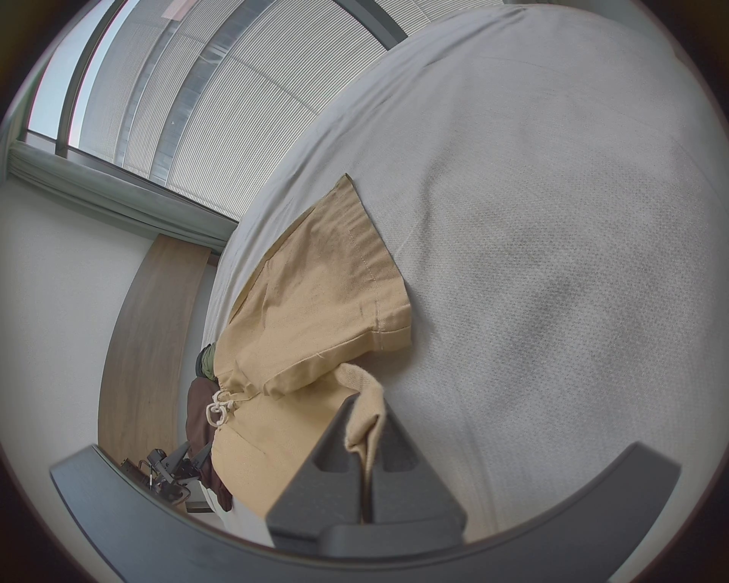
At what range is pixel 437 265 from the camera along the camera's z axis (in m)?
0.118

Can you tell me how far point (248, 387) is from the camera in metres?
0.228

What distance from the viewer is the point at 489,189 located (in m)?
0.104

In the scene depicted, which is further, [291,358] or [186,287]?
[186,287]

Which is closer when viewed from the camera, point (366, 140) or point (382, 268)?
point (382, 268)

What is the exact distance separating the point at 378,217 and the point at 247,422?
325 mm

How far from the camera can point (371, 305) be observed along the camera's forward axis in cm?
12.3

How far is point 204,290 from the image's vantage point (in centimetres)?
97.7

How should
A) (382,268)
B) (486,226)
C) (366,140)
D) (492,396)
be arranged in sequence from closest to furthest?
(492,396), (486,226), (382,268), (366,140)

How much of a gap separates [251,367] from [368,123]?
14.67 inches

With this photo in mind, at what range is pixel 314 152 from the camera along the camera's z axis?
1.338 ft

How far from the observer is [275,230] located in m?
0.382

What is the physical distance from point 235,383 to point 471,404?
12.04 inches

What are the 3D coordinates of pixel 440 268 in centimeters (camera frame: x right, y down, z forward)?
(4.7, -1.4, 11.6)

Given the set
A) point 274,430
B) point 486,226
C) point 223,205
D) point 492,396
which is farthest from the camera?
point 223,205

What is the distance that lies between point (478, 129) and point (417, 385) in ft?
0.654

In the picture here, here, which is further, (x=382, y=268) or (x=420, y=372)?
(x=382, y=268)

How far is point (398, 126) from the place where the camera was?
0.200 metres

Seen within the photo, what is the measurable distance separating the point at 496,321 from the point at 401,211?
110 mm

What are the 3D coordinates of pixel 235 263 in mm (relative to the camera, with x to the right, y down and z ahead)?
(-467, -101, 634)

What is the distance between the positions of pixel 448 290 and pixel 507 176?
8.5 cm

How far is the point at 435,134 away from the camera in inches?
5.99

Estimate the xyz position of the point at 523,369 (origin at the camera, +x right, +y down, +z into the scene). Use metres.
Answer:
(0.073, 0.035, 0.071)
